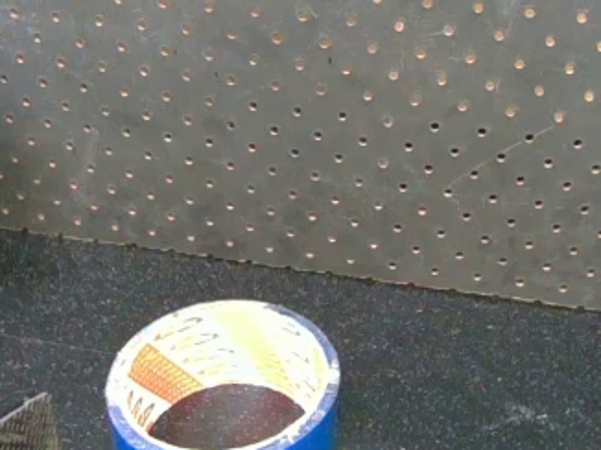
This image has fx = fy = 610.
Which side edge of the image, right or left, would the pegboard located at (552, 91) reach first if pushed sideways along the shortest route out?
right

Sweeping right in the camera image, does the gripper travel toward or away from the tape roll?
away from

